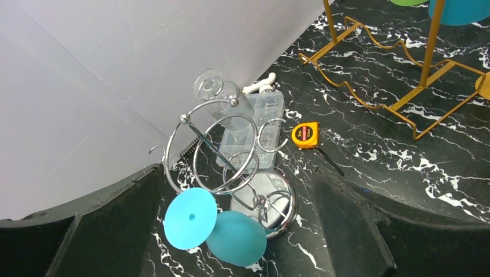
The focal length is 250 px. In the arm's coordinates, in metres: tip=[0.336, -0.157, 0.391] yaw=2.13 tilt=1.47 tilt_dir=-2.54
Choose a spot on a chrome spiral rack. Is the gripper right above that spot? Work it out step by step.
Chrome spiral rack: pixel (264, 197)
Going straight down, the gripper lands at: (323, 259)
Gap right in the picture ≈ -0.096 m
Gap up in the picture ≈ 0.122 m
Picture right, in the arm's axes = (cos(yaw), sin(yaw)) = (cos(2.13), sin(2.13)) = (-0.531, 0.848)
Picture up, in the arm's axes = (-sin(yaw), cos(yaw)) = (-0.848, -0.531)
Move = gap right × picture right + gap up × picture up = -0.096 × (-0.531, 0.848) + 0.122 × (-0.848, -0.531) = (-0.052, -0.146) m
New position = tip + move = (0.336, -0.157) + (-0.052, -0.146) = (0.284, -0.303) m
Length of the move = √((-0.052)² + (-0.146)²) = 0.155 m
Lined up (within 0.02 m)? 0.155 ≥ 0.02, so no
